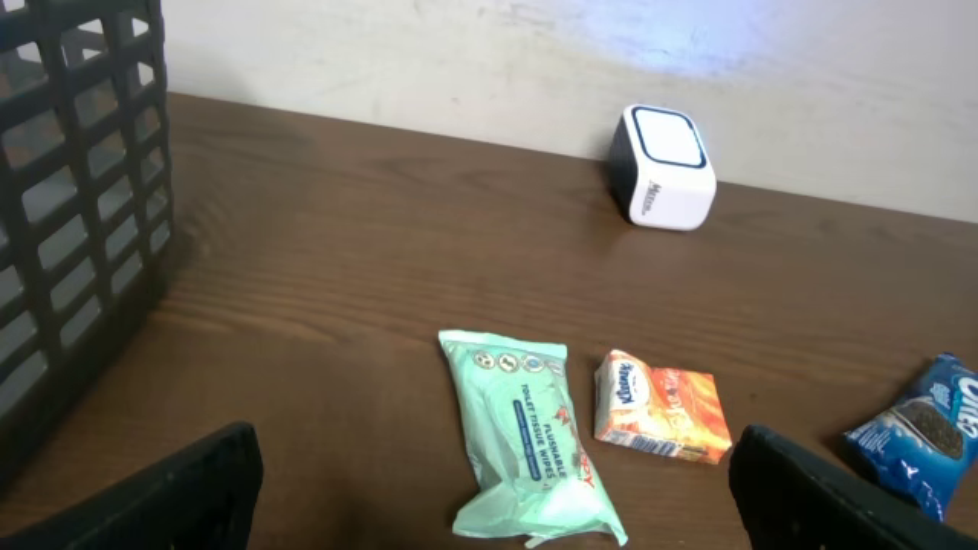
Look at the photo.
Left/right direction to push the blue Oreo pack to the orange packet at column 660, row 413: left.
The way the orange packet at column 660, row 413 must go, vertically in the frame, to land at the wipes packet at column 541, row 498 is down.
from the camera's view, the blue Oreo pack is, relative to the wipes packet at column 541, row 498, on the right.
